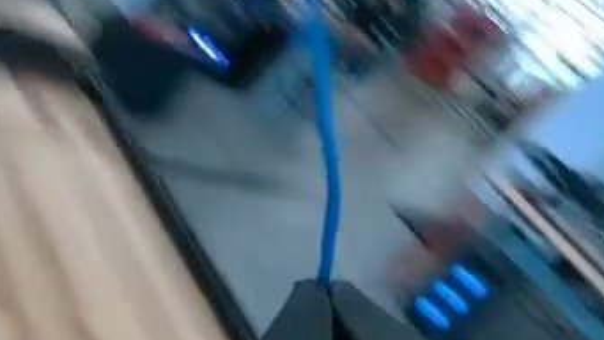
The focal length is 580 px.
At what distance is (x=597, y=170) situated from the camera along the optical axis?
3.282 meters

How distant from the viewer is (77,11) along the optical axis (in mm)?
2758

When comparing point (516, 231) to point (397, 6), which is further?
point (397, 6)

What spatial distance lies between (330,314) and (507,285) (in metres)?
2.964

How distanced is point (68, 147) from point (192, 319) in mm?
228

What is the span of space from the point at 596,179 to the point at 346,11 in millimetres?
1877

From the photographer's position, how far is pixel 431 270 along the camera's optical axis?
2.996 meters

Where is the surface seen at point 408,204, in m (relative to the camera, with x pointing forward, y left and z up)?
(3.953, -0.721, -0.240)

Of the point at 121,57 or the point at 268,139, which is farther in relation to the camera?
the point at 268,139

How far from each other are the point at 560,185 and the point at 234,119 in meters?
1.894

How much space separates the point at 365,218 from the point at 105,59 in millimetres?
1829

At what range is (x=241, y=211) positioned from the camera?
97.85 inches

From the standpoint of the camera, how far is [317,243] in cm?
274.5

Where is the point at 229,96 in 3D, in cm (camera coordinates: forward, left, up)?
(341.8, 43.6, 43.4)

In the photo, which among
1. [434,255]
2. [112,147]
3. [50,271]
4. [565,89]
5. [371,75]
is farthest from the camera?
[371,75]

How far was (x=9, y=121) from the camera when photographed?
21.99 inches

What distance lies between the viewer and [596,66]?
11.539 feet

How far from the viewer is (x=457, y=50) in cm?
384.9

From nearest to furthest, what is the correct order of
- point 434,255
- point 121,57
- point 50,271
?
point 50,271, point 121,57, point 434,255

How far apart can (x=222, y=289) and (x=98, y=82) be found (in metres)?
0.323

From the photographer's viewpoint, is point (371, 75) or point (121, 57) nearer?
point (121, 57)

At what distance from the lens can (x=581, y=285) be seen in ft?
9.258

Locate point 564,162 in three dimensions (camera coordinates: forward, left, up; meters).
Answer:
(3.396, -1.514, 0.042)
